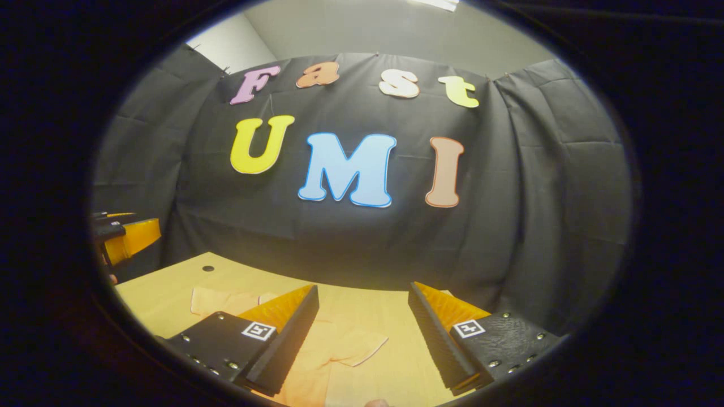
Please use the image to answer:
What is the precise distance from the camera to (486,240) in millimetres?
585

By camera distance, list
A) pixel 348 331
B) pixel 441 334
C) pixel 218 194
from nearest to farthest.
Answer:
1. pixel 441 334
2. pixel 348 331
3. pixel 218 194

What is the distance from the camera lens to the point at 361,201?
0.63 meters

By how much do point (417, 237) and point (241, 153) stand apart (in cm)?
83.2

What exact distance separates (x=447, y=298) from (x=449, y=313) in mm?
21

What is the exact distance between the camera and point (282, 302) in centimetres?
10.4

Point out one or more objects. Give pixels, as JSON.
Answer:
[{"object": "pale wooden tabletop", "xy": [169, 285]}]

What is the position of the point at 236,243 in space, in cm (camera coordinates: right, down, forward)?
(-54.3, 17.0, 62.5)

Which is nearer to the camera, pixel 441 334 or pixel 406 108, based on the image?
pixel 441 334

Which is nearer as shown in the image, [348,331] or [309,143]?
[348,331]

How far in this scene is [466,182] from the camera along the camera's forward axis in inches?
23.98

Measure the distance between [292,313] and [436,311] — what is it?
0.310 feet

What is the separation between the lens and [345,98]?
640 millimetres

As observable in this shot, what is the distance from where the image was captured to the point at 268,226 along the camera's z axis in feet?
2.06

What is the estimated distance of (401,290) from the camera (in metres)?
0.63

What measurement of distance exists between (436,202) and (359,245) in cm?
32.7

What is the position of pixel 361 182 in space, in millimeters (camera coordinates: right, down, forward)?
(-3, -101, 627)

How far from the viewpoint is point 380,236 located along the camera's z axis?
626 mm
